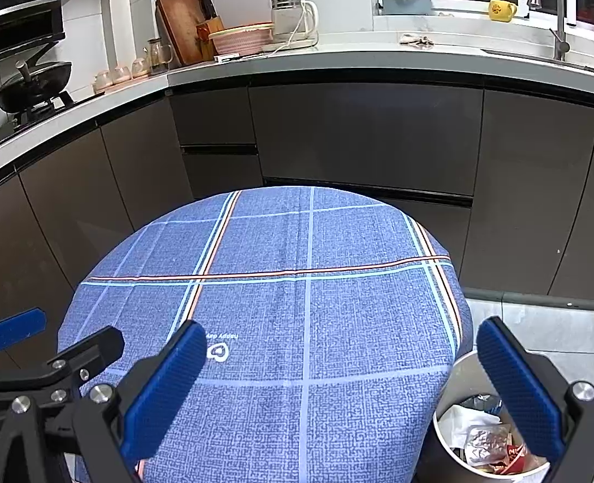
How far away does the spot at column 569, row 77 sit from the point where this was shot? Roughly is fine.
Roughly 54 cm.

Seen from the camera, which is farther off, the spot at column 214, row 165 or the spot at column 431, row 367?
The spot at column 214, row 165.

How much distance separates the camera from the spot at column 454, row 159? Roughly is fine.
Roughly 81 cm.

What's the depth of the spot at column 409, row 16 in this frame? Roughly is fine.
Roughly 109 cm.

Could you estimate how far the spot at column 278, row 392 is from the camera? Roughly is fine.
Roughly 30 cm.

